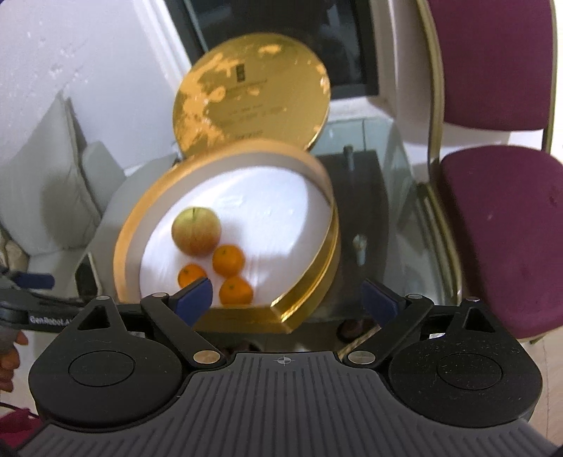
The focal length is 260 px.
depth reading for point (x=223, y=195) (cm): 46.8
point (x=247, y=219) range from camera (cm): 42.0
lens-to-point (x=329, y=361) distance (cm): 5.7
